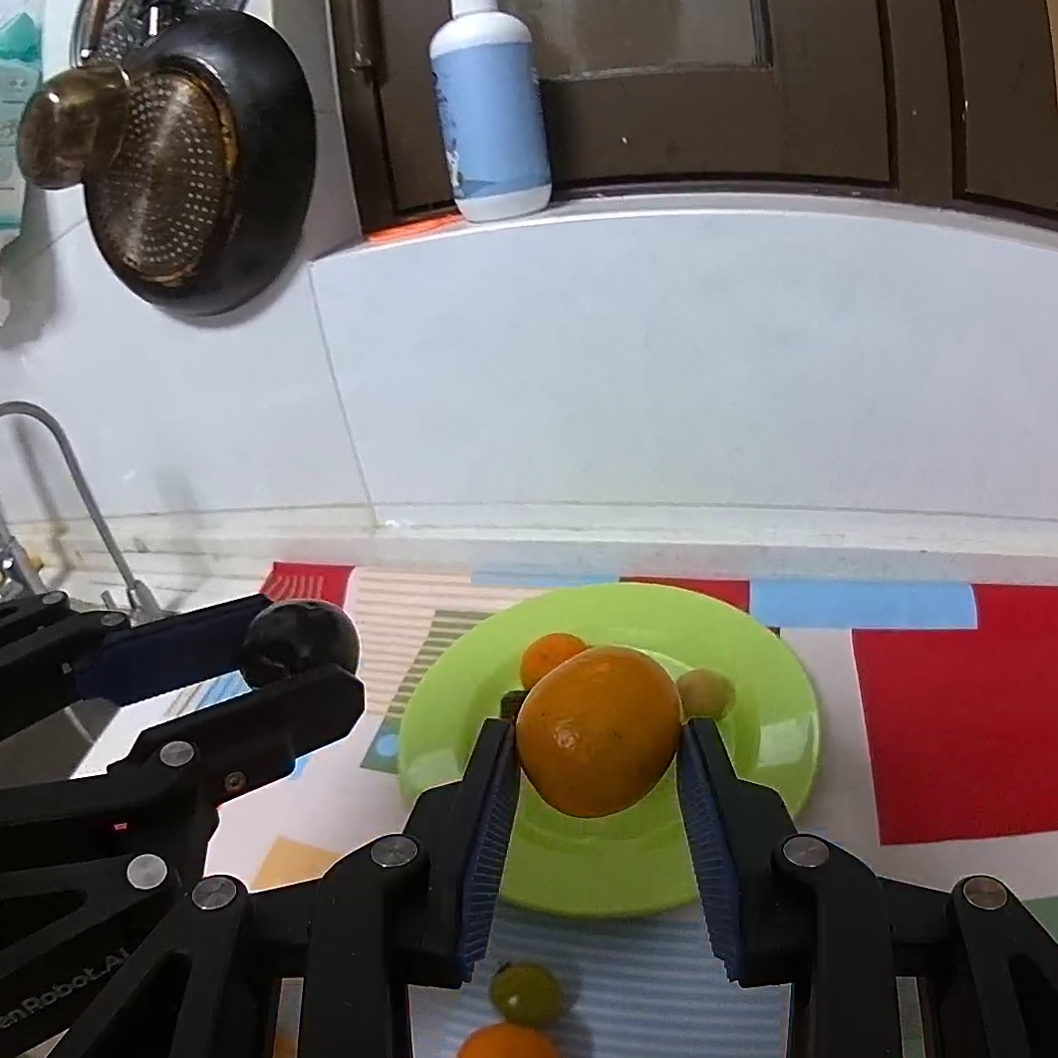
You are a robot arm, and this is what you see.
With image rows numbered from the top starting at zero, is the row number of the green fruit at (525,993) larger than that of the orange at (602,719)?

yes

Reading this image like a line of Arabic text, which would you reach first, the green fruit at (525,993) or the sink tap at (142,607)?

the green fruit

When the wrist drifts left in the image from above the sink tap at (142,607), is it going toward or away from the green fruit at (525,993)?

away from

Would the orange at (602,719) need a longer hook than the sink tap at (142,607) to pull it in to the camera?

no

